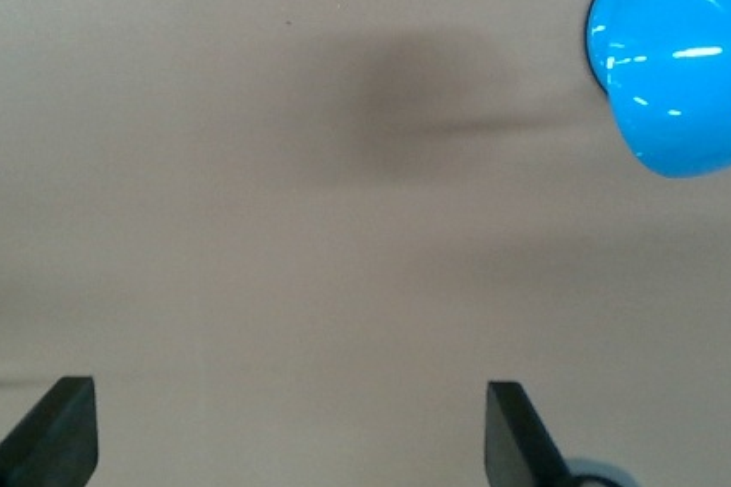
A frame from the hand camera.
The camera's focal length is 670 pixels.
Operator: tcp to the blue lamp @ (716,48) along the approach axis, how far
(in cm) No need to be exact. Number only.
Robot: 14
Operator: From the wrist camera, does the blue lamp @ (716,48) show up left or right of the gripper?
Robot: right
